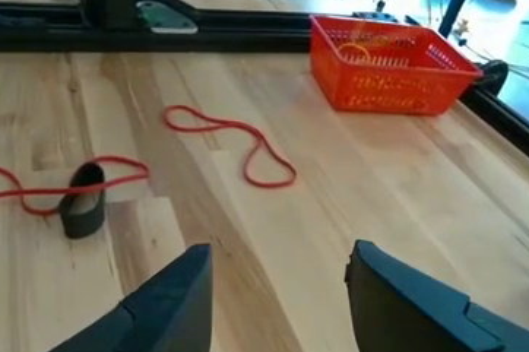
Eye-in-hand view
Is the red basket located at (360, 73) narrow enough to be grasped by fingers that can open only to 0.2 metres? Reply YES or NO.
Answer:
YES
Say right or left: which way should the red basket located at (360, 73) move to be centred horizontally in this photo?
Answer:
left
